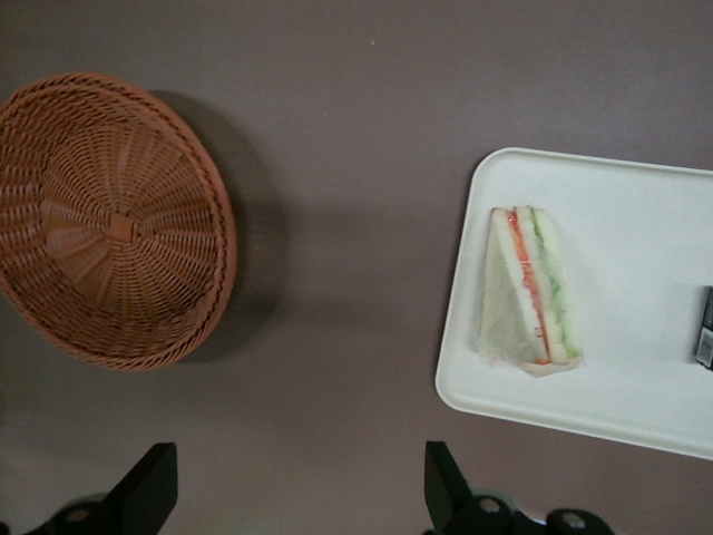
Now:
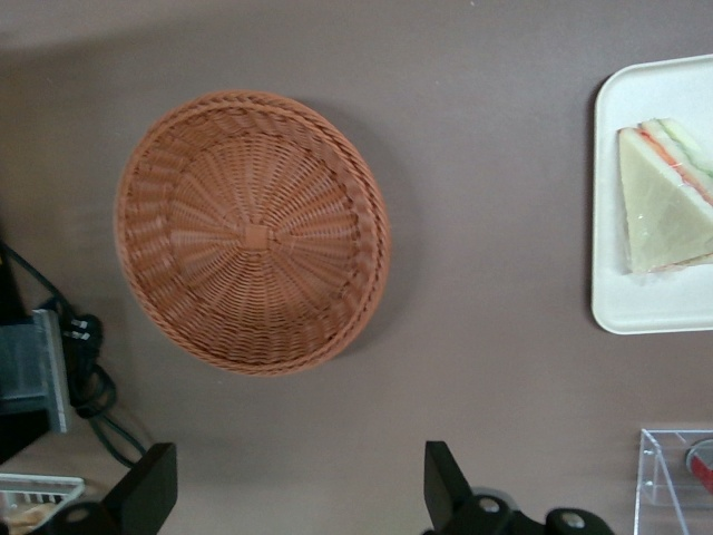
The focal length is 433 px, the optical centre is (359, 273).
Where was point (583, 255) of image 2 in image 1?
[438, 323]
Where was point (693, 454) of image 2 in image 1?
out of view
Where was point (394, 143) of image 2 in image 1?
[274, 166]
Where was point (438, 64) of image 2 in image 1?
[329, 96]
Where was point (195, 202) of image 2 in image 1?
[69, 177]
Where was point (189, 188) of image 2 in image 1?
[65, 162]
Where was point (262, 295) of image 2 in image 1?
[121, 286]
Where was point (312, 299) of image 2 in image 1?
[169, 301]
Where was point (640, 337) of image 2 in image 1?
[479, 415]
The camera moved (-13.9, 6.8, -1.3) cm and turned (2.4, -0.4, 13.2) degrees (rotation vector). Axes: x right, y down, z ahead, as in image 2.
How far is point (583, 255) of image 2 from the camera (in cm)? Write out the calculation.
Match in image 1: (438, 323)
Lens distortion: small
Corrected for the turn = (438, 323) rotated by (-2.4, 0.4, -13.2) degrees = (453, 322)
Shift in x = 453 - 583 = -130 px
Pixels from centre = 453 - 359 = 94 px
Depth = (focal length × move right - pixels from centre × move ahead) / shift = (433 × (-13.9) - 94 × (-1.3)) / (-130) = (-6018.7 - (-122.2)) / (-130) = -5896.5 / (-130) = 45.4 cm
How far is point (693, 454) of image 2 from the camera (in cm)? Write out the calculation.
Match in image 1: out of view, so can't triangulate
Depth by eye ≈ 48.6 cm
